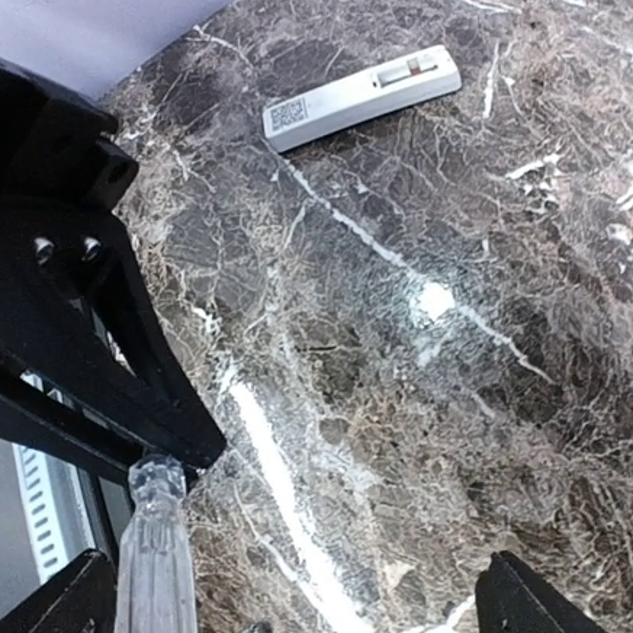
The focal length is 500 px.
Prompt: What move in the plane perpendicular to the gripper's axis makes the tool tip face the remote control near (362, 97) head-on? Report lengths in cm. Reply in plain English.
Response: The offset is 4.4 cm to the right and 9.6 cm up.

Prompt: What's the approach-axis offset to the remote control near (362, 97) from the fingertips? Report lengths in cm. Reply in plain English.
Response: The remote control near (362, 97): 30.3 cm.

